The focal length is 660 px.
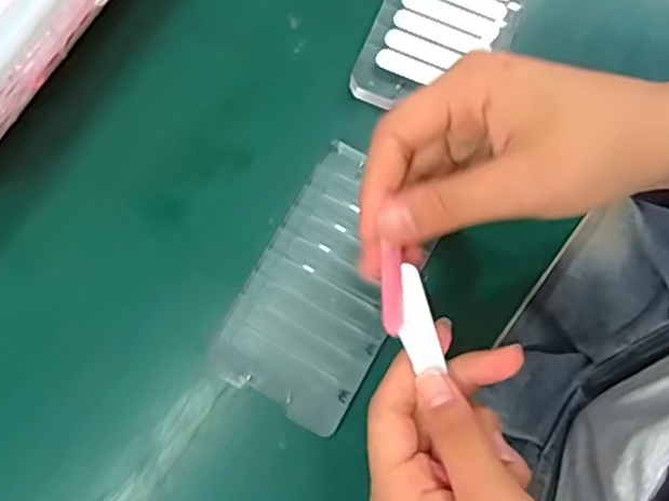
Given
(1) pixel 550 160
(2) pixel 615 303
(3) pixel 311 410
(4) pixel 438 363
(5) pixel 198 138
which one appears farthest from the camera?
(2) pixel 615 303

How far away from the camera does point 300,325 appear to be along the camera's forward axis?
0.296 meters

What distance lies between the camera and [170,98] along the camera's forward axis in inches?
12.74

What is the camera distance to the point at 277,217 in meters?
0.318

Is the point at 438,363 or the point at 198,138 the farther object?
the point at 198,138

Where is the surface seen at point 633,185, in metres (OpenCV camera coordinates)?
(0.107, -0.023, 0.231)

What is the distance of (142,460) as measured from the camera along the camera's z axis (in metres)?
0.294

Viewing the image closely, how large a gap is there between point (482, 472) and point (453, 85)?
137mm

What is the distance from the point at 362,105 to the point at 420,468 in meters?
0.180

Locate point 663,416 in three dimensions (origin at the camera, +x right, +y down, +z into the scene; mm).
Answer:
(193, 97, 379)

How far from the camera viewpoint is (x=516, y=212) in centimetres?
23.3

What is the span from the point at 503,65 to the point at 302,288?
13.1 cm

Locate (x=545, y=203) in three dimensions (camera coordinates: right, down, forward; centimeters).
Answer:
(7.5, -1.7, 23.2)

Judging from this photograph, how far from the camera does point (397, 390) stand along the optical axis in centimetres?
25.5

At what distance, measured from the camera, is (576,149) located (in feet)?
0.738

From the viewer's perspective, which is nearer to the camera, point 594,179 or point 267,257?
point 594,179

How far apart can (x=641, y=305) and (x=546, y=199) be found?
30.1 centimetres

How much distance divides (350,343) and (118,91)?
168 millimetres

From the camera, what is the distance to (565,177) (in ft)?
0.750

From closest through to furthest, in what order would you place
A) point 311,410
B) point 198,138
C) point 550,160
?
point 550,160 → point 311,410 → point 198,138

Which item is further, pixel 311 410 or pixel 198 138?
pixel 198 138

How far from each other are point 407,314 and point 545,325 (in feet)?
0.973

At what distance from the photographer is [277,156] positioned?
0.324m
